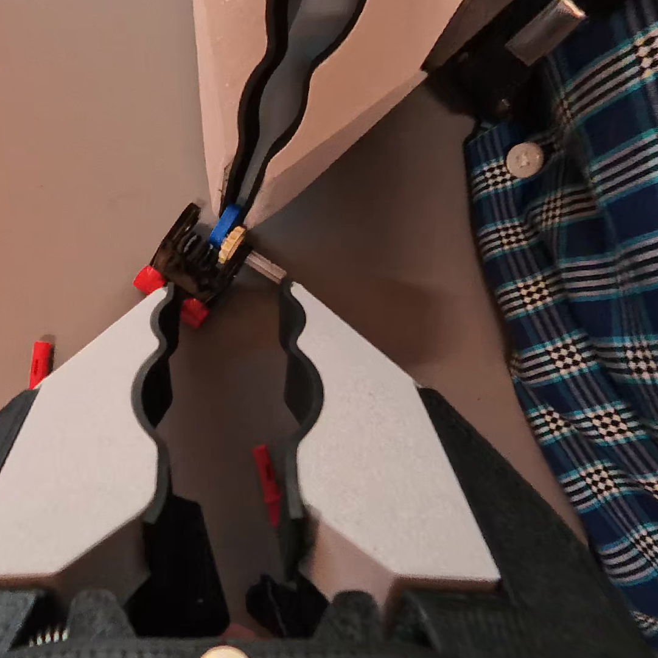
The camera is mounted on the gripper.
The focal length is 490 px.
The camera sees point [32, 90] at a depth of 14.6 centimetres.
Of point [481, 252] and point [216, 625], the one nearer the lens is point [216, 625].
From the viewpoint of this photo, point [329, 14] is 17.7 centimetres away.
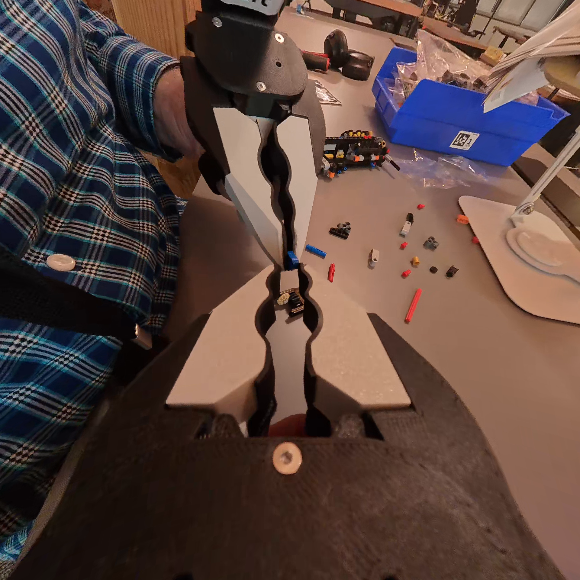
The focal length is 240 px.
The camera sees point [452, 70] at a depth of 42.1 centimetres.
Of point [347, 528] and point [569, 476], the one nearer the lens is point [347, 528].
From the viewpoint of this photo, point [453, 161] is 44.8 centimetres away.
